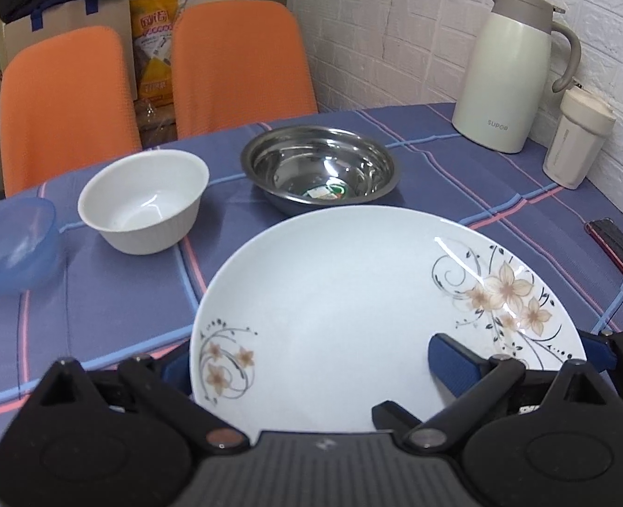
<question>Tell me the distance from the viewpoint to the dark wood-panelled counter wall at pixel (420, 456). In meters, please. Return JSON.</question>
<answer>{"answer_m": null}</answer>
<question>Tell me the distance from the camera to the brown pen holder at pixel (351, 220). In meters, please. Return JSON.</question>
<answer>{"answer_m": null}</answer>
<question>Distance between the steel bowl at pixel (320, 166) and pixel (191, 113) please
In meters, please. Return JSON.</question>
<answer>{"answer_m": 0.562}</answer>
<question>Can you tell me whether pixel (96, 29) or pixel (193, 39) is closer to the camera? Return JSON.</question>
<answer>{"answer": "pixel (96, 29)"}</answer>
